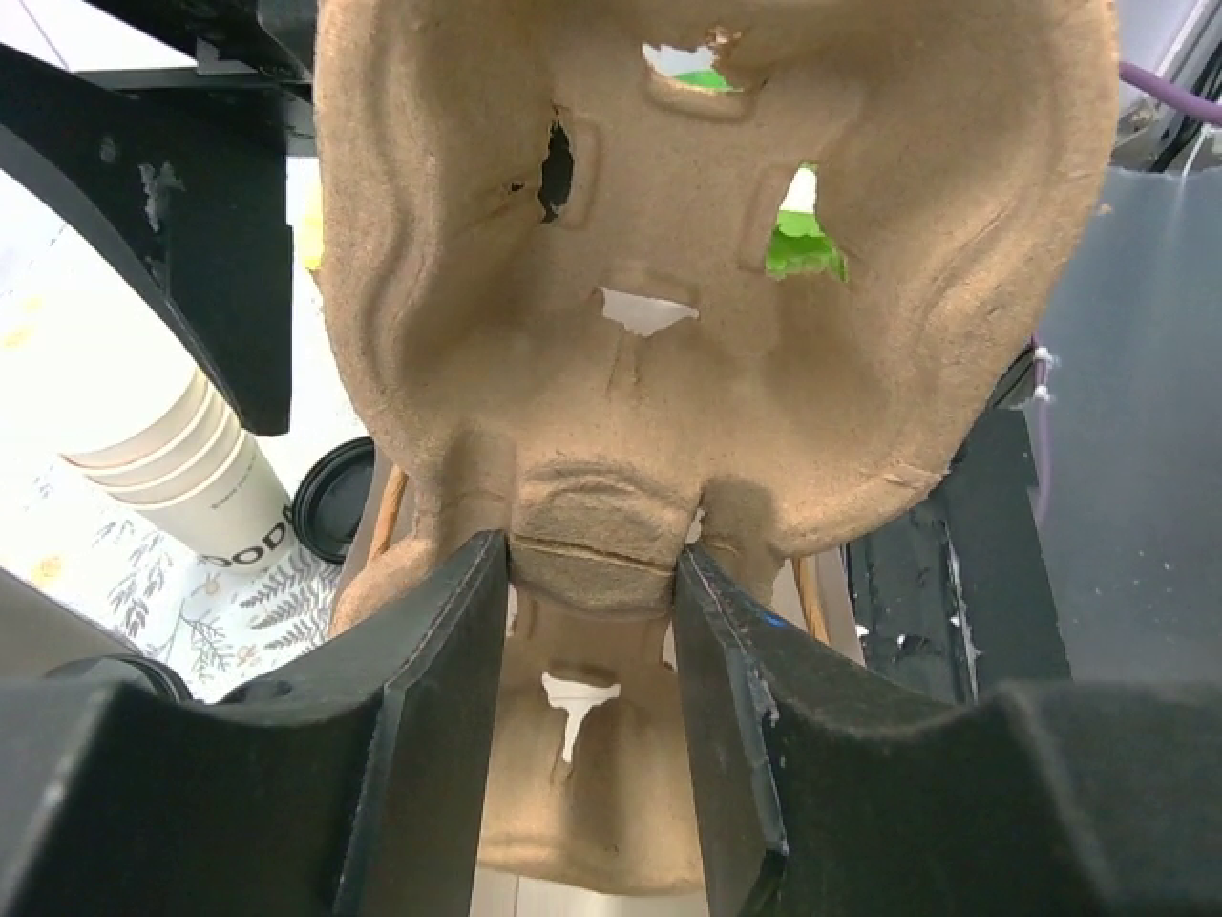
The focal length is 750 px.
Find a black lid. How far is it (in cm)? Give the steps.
Position in the image: (329, 505)
Endpoints: (311, 551), (353, 440)
Size in the image = √((353 - 311)² + (551 - 440)²) = 119 px
Actual size ≈ 8.1 cm
Depth = focal length × actual size / size in the image = 750 × 8.1 / 119 = 51.1 cm
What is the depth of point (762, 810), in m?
0.068
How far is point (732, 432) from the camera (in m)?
0.142
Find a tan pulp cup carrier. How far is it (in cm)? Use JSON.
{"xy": [799, 411], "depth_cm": 13.9}
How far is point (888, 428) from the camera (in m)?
0.123
